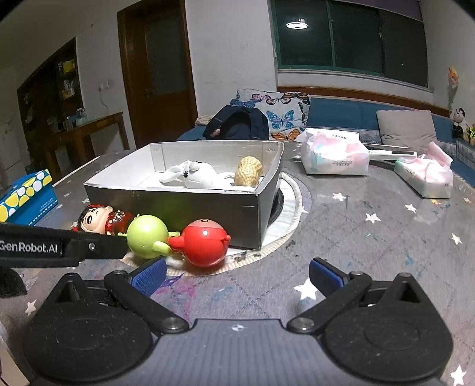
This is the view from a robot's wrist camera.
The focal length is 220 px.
[request] Teleop here, how wide is the red toy located at <203, 241> so I can set the jaws, in centimetres? Return JSON.
[reply] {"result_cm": 4.7}
[request] How much distance lies between the red toy located at <203, 241> and the box located at <240, 219>, point to point, in centimetres? Return JSON.
[reply] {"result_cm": 4.6}
[request] What's the z-distance of the red toy located at <203, 241> from the camera, in centimetres? Return JSON.
[reply] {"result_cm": 20.2}
[request] The box located at <240, 219> — depth, in centimetres? Return JSON.
[reply] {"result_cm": 22.6}
